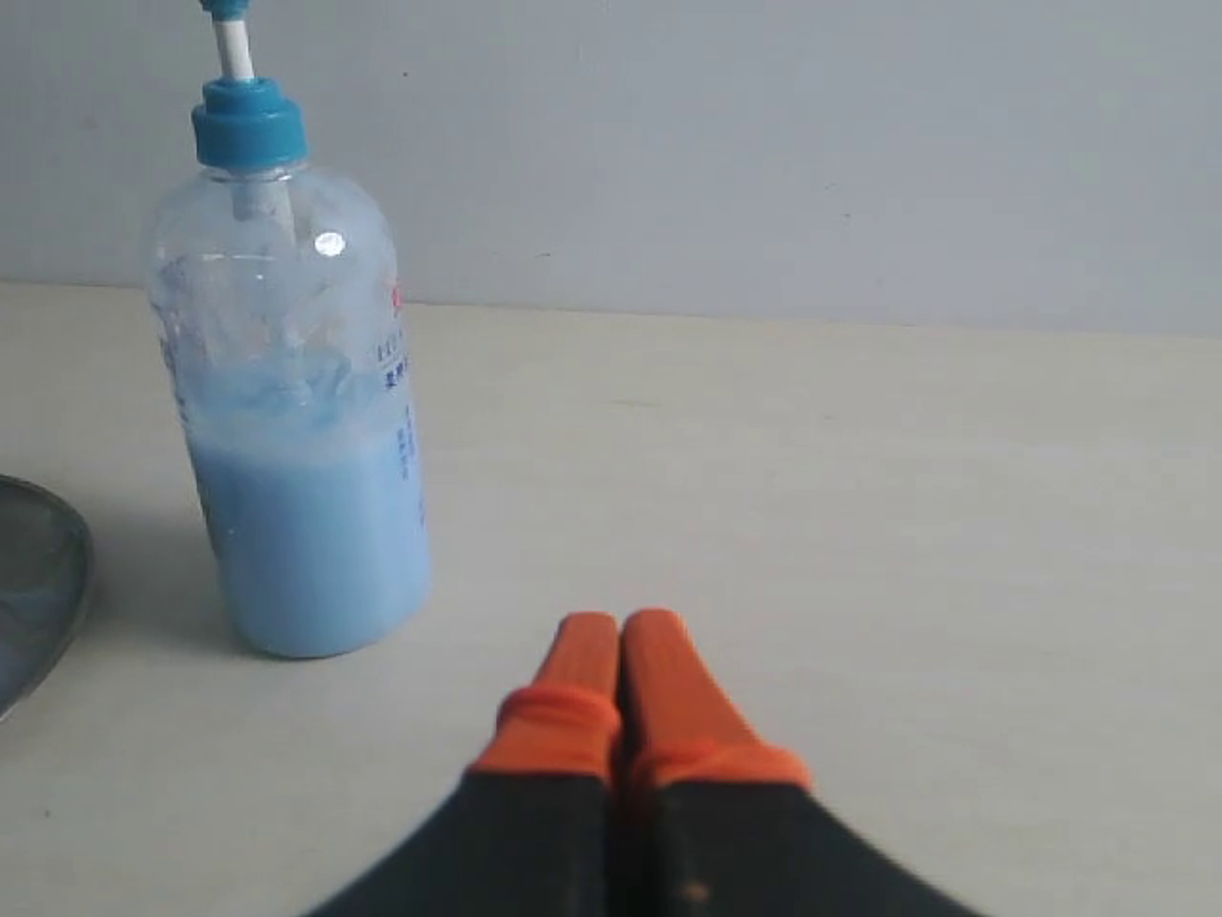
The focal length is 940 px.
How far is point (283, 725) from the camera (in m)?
0.362
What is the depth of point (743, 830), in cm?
7.1
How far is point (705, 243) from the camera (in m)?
0.670
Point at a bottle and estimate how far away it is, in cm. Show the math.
Position in the image: (273, 276)
Endpoints: (163, 354), (400, 295)
Size in pixels = √((400 − 163)² + (354 − 295)²) = 244 px
Physical size ≈ 8.5 cm
Depth = focal length × physical size ÷ size in pixels = 940 × 8.5 ÷ 244 = 32.7 cm
